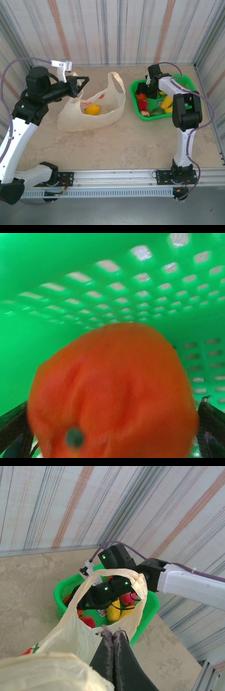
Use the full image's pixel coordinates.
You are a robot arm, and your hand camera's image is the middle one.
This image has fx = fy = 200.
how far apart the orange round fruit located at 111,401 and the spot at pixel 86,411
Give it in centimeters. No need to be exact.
1 centimeter
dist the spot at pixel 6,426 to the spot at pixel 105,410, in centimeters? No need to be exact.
4 centimeters
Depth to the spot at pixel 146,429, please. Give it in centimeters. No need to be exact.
7 centimeters
